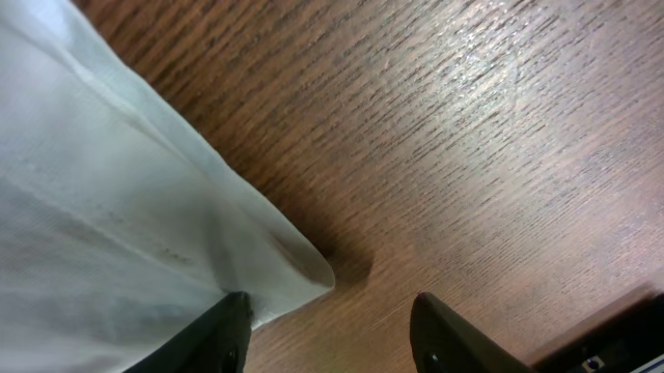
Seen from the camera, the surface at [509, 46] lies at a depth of 76 millimeters.
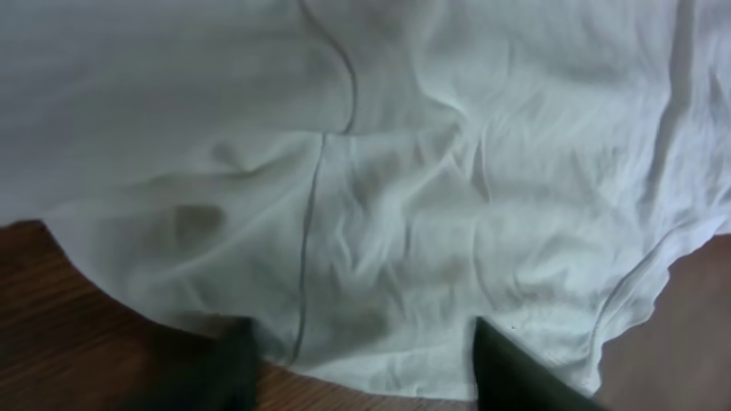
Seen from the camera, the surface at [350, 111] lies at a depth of 117 millimeters.
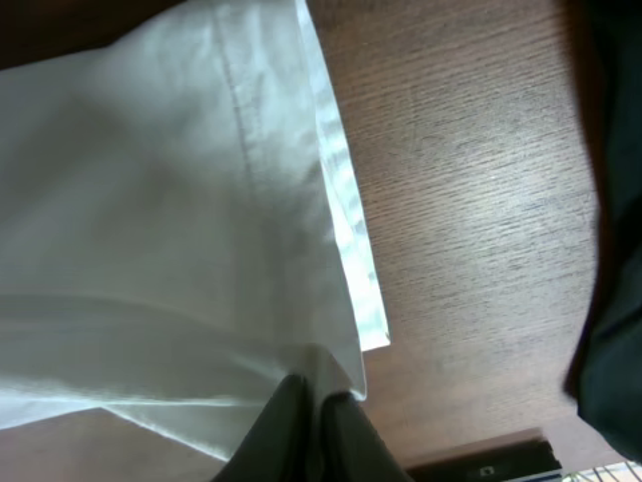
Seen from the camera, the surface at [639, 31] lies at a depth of 145 millimeters.
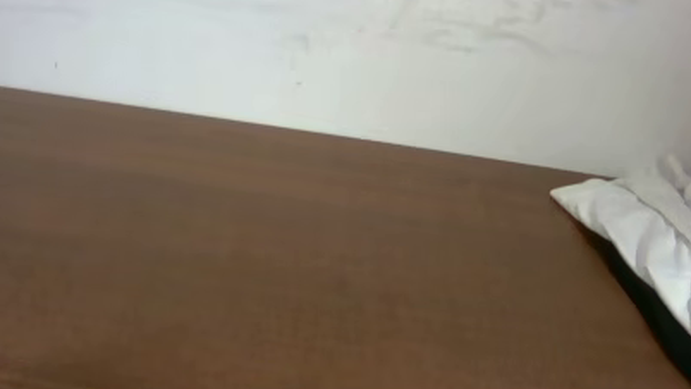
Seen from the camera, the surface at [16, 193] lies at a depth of 450 millimeters.
